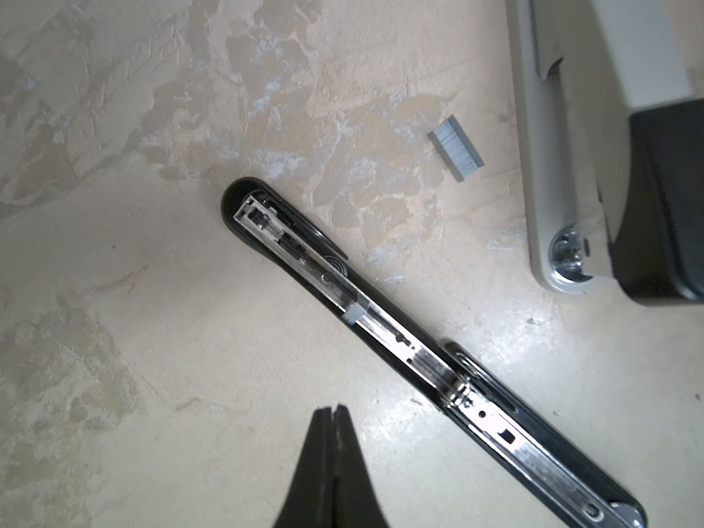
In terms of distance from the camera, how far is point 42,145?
15.2 centimetres

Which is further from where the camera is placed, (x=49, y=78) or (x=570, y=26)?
(x=49, y=78)

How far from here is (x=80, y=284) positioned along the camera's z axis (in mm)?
163

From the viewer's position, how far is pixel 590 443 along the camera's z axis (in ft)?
0.607

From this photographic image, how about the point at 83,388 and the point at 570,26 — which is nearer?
the point at 570,26

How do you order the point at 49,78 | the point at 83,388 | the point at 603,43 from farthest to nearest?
the point at 83,388 → the point at 49,78 → the point at 603,43

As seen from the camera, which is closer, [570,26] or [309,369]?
[570,26]

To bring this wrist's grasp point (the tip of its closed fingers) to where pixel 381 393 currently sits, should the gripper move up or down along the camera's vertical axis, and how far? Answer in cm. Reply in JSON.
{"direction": "down", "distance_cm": 2.2}

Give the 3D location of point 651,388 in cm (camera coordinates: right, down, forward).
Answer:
(16.7, 6.5, 18.2)

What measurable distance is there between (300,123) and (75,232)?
143 mm

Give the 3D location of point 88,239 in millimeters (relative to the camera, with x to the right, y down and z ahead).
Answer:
(-154, -13, 160)

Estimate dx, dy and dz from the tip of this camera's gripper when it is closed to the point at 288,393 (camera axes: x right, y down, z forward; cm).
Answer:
(-3.0, 2.3, 8.0)

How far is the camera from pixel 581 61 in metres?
0.126

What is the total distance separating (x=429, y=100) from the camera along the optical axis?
0.158m

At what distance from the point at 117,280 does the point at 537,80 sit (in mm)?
249

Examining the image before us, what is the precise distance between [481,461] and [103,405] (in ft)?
0.757

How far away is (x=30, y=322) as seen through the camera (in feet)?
0.540

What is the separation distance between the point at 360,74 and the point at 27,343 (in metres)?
0.246

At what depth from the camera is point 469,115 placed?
16.0cm

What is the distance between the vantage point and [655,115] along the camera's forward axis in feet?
0.353

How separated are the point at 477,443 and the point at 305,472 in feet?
0.471

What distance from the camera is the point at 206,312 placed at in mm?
167

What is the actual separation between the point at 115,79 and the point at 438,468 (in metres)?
0.278

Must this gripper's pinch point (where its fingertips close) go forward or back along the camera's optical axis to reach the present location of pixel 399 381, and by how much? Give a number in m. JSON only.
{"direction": "forward", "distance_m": 0.081}

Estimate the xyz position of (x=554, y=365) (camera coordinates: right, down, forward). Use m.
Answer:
(0.114, 0.053, 0.178)

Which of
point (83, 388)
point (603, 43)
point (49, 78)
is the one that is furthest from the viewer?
point (83, 388)

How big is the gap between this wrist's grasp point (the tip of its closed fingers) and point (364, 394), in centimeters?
8.6
